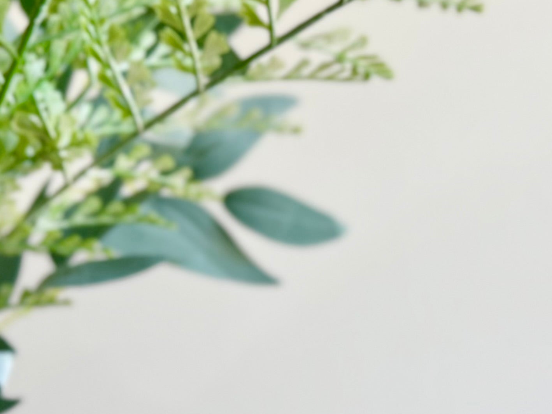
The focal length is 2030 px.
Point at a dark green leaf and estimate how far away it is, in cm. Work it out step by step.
Location: (186, 242)
Opposite edges: (112, 227), (272, 277)
Size in the image = √((272 - 112)² + (277 - 227)²) = 168 px
Physical size ≈ 5.5 cm
Depth = focal length · physical size / size in the image = 2030 · 5.5 / 168 = 66.5 cm
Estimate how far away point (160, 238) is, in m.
0.657
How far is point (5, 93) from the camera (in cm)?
55.9
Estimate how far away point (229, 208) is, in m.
0.694
